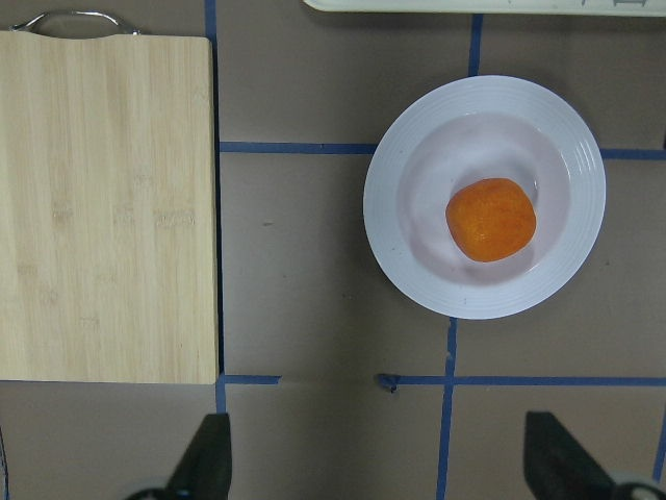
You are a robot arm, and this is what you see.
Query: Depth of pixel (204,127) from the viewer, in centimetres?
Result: 44.4
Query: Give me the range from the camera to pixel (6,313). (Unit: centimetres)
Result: 47.4
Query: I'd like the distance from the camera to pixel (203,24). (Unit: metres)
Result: 0.435
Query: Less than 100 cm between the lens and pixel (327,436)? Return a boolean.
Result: True
